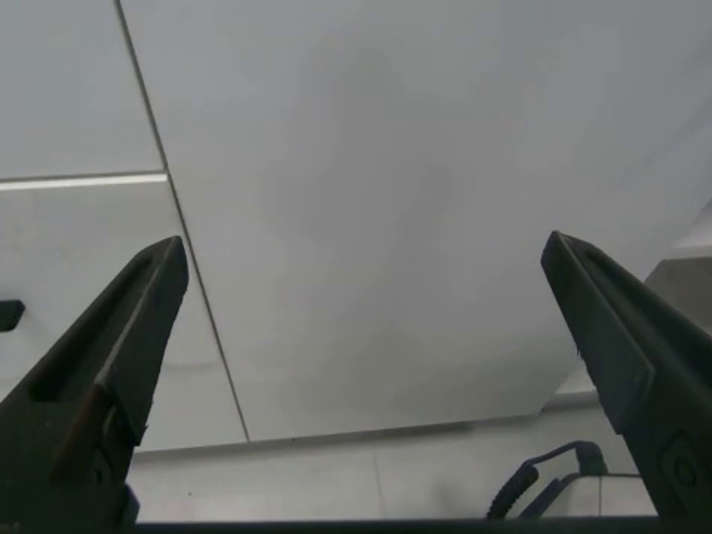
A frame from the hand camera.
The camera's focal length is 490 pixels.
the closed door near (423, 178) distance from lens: 31 cm
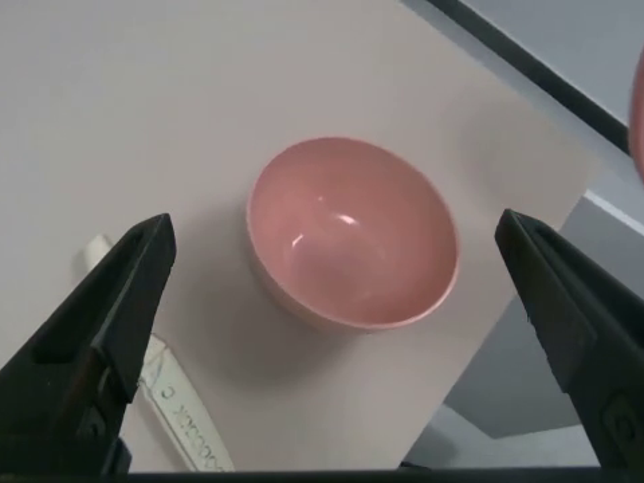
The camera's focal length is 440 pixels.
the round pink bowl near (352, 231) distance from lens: 33 cm
